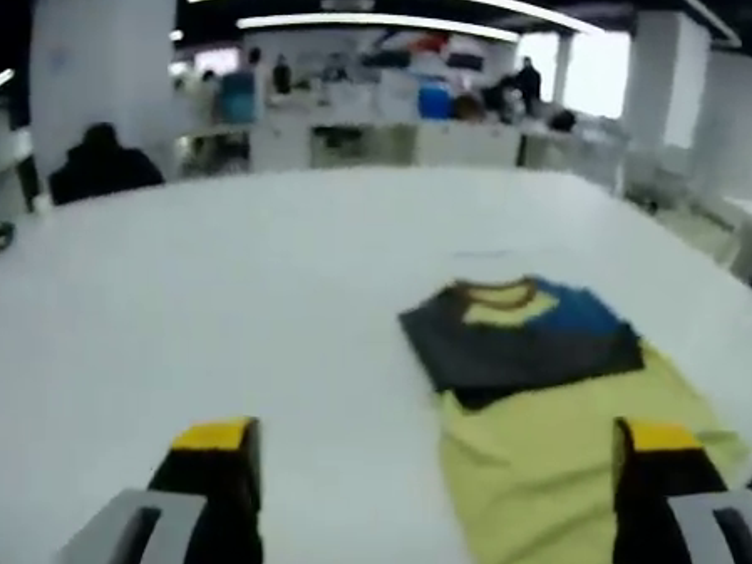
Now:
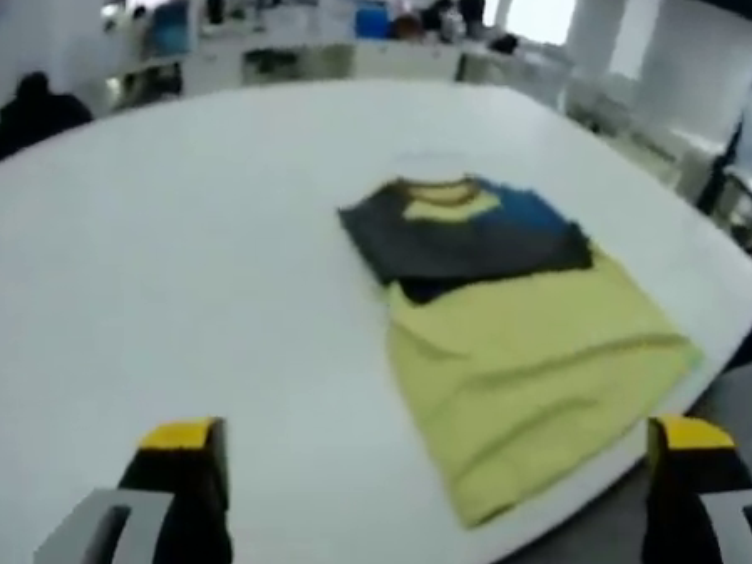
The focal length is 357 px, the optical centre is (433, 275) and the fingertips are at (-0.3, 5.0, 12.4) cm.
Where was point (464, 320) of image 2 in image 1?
[514, 427]
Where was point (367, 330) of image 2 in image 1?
[417, 435]
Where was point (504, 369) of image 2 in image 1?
[548, 475]
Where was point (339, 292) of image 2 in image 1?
[394, 396]
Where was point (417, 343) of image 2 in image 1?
[467, 451]
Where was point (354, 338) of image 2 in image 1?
[406, 442]
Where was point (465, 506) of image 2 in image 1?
out of view
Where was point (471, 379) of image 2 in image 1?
[516, 484]
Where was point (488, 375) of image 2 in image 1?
[531, 482]
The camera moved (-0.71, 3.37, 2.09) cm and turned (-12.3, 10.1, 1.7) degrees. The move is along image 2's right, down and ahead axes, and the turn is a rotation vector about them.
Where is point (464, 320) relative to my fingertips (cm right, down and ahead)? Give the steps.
In image 1: (514, 427)
Lens distortion: too large to triangulate
Estimated depth ≈ 34.5 cm
Right of the camera = (x - centre x) * depth / focal length = (464 - 433) * 34.5 / 357 = 3.0 cm
Down from the camera = (y - centre y) * depth / focal length = (320 - 275) * 34.5 / 357 = 4.3 cm
Offset = (right, down, depth) - fingertips = (3.0, 4.3, 34.5) - (-0.3, 5.0, 12.4) = (3.3, -0.7, 22.1) cm
If I closed now, would that point be between the fingertips? no
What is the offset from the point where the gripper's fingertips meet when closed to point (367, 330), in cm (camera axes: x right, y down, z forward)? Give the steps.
In image 1: (417, 435)
Lens distortion: too large to triangulate
Estimated depth ≈ 32.2 cm
Right of the camera ≈ -6.1 cm
Down from the camera ≈ 5.1 cm
Offset = (right, down, depth) - fingertips = (-6.1, 5.1, 32.2) - (-0.3, 5.0, 12.4) = (-5.8, 0.1, 19.8) cm
If I closed now, would that point be between the fingertips? no
